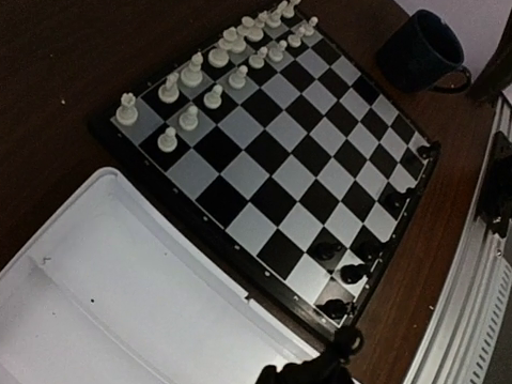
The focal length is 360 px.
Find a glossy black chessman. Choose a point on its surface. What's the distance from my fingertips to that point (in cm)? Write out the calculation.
Where the fingertips would meet: pixel (304, 382), depth ≈ 9.3 cm
Glossy black chessman: pixel (352, 275), depth ≈ 30.7 cm
Ahead = object depth - fingertip depth = 30.7 - 9.3 = 21.4 cm
Right of the fingertips ≈ 4.3 cm
Down from the fingertips ≈ 1.7 cm
Straight-line distance = sqrt(ahead^2 + right^2 + down^2) = sqrt(21.4^2 + 4.3^2 + 1.7^2) = 21.9 cm
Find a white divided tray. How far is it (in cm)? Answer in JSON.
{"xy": [110, 326], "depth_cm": 22.2}
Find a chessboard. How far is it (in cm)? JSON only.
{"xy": [295, 171], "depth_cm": 32.1}
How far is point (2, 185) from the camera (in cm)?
21.1
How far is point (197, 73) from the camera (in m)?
0.30
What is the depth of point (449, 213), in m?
0.43
